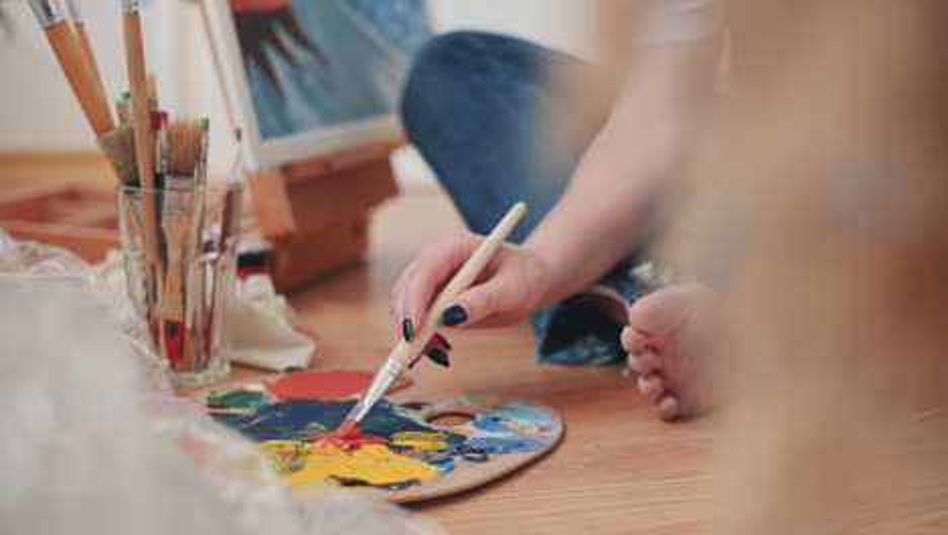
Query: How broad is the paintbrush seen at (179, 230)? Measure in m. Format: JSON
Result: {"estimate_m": 0.02}
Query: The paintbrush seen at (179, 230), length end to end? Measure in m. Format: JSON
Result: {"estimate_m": 0.19}
